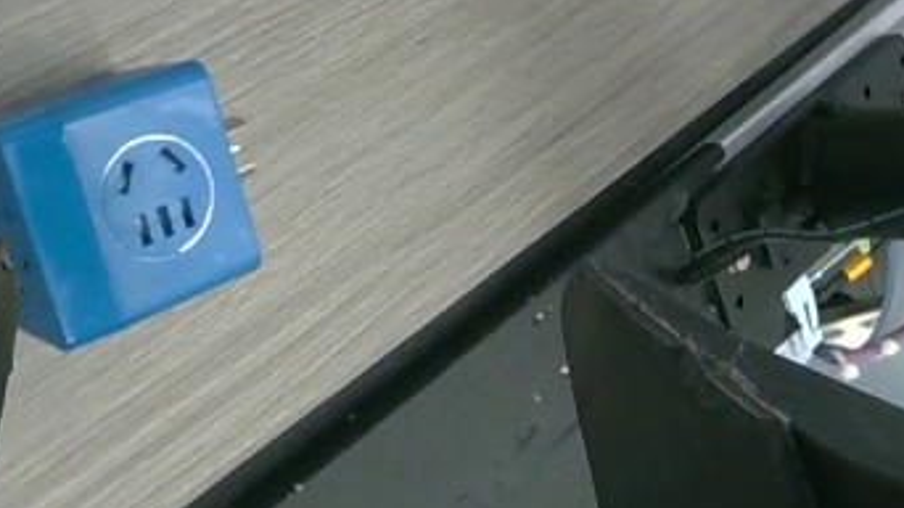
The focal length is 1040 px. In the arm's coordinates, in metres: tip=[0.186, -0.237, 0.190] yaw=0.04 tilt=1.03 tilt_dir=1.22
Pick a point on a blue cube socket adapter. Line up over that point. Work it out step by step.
Blue cube socket adapter: pixel (122, 202)
Where the gripper would land: (40, 244)
Offset right in the image ≈ 0.020 m
Offset up in the image ≈ 0.010 m
Image right, in the arm's axes = (cos(yaw), sin(yaw)) = (cos(0.04), sin(0.04)) = (0.999, 0.040)
Image up, in the arm's axes = (-sin(yaw), cos(yaw)) = (-0.040, 0.999)
Move = offset right · image right + offset up · image up = 0.020 · (0.999, 0.040) + 0.010 · (-0.040, 0.999) = (0.020, 0.011) m
New position = tip + move = (0.186, -0.237) + (0.020, 0.011) = (0.206, -0.226) m
Distance to move = √(0.020² + 0.011²) = 0.023 m
Lined up already (within 0.02 m)? 0.023 ≥ 0.02, so no
